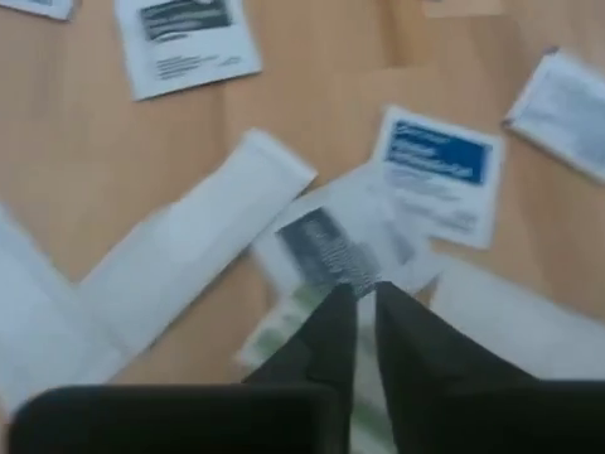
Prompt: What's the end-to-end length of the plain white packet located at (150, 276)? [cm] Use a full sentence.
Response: The span of the plain white packet located at (150, 276) along its longest direction is 8.8 centimetres.

